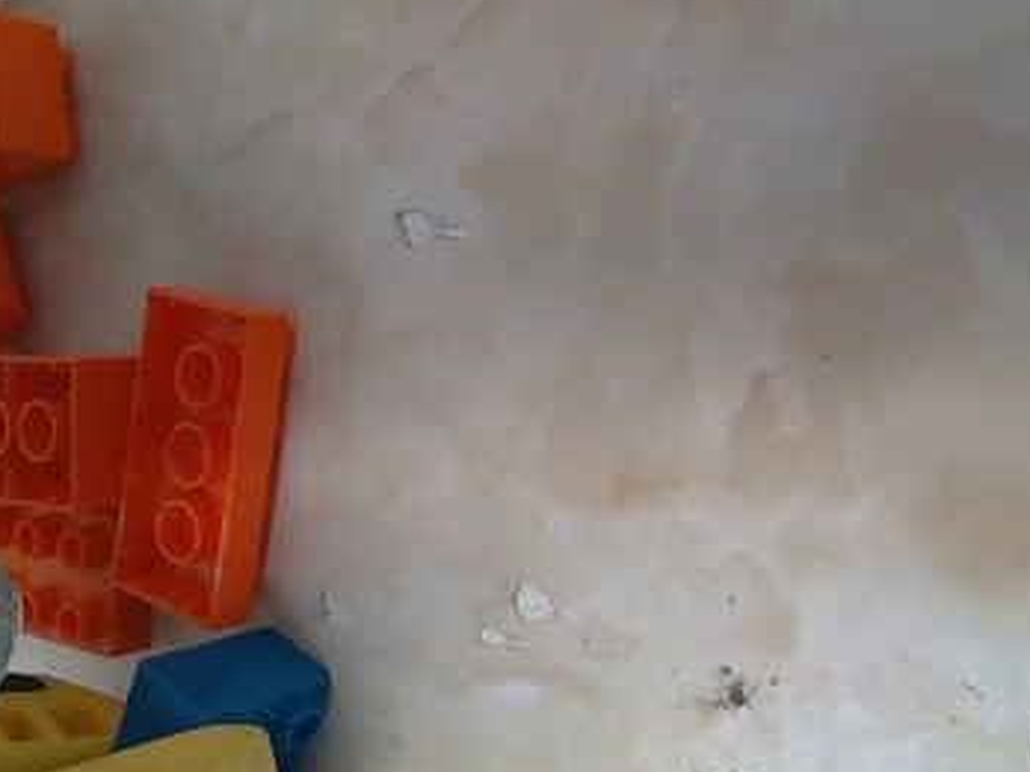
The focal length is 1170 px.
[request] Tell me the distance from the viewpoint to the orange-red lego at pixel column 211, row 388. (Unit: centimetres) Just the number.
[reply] 24
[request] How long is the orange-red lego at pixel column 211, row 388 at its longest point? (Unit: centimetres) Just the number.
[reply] 6
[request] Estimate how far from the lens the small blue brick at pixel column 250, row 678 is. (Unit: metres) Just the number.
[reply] 0.22
